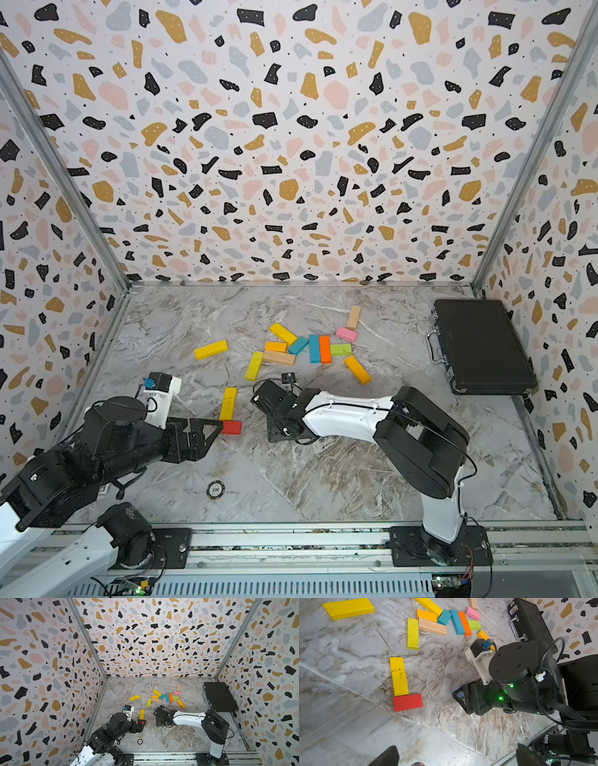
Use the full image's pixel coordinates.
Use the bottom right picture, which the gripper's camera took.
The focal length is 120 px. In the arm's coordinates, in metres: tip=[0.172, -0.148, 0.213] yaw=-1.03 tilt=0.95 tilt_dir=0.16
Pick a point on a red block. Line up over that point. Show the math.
Red block: at (408, 702)
Spot straight below the gripper: (414, 741)
Offset right in the picture ≈ -0.025 m
Offset up in the picture ≈ 0.075 m
Picture right, in the arm's axes = (cos(yaw), sin(yaw)) = (cos(-1.03), sin(-1.03)) = (0.515, -0.857)
Picture up, in the arm's axes = (-sin(yaw), cos(yaw)) = (0.857, 0.515)
Move = offset right * picture right + offset up * picture up = -0.025 * (0.515, -0.857) + 0.075 * (0.857, 0.515) = (0.051, 0.060) m
Target = tip + move = (0.172, -0.148) + (0.051, 0.060) = (0.223, -0.088) m
Length of the move = sqrt(0.051^2 + 0.060^2) = 0.079 m
Lined up before moving (within 0.02 m)? 0.079 >= 0.02, so no
